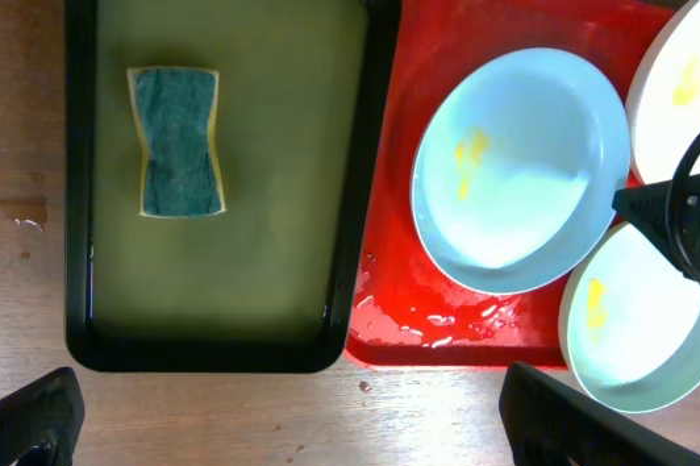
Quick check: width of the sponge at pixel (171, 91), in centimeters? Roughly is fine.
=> 5 centimeters
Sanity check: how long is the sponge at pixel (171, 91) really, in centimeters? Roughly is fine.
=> 9 centimeters
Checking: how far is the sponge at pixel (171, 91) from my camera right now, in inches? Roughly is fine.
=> 10 inches
